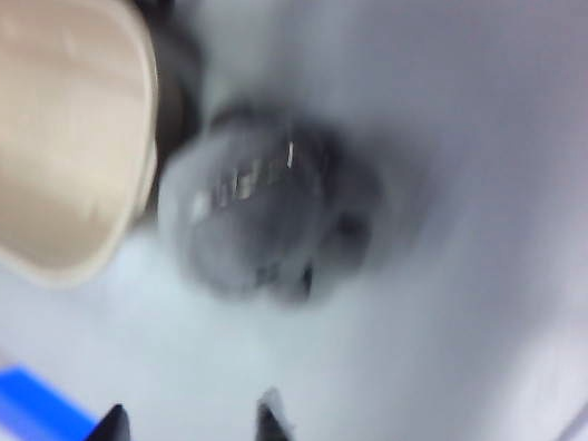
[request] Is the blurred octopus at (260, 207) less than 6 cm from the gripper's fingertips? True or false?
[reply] false
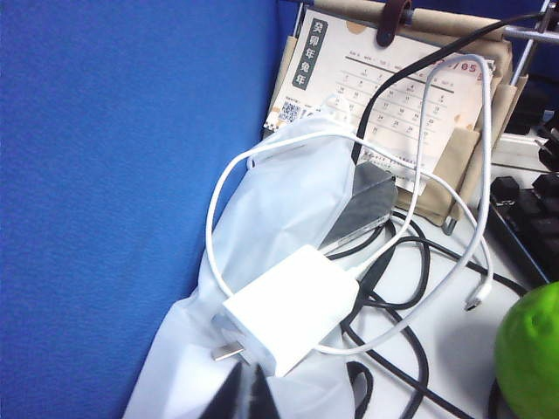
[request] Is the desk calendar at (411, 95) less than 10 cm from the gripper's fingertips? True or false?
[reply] false
